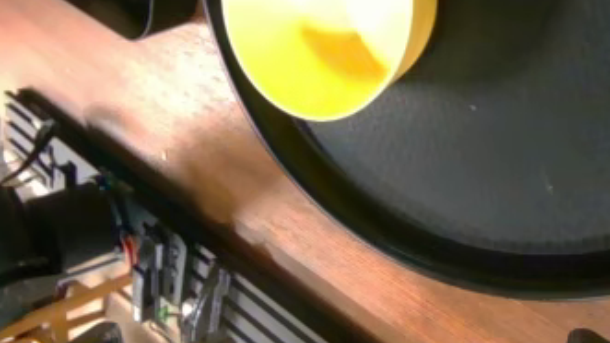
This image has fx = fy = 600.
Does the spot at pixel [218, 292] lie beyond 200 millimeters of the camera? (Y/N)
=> Y
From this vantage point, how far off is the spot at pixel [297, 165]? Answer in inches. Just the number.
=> 14.6
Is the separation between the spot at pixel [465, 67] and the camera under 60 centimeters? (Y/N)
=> Y
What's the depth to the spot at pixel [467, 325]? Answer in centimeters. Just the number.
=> 34.1
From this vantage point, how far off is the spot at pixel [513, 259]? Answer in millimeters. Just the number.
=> 302
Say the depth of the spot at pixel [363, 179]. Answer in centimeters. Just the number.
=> 35.7
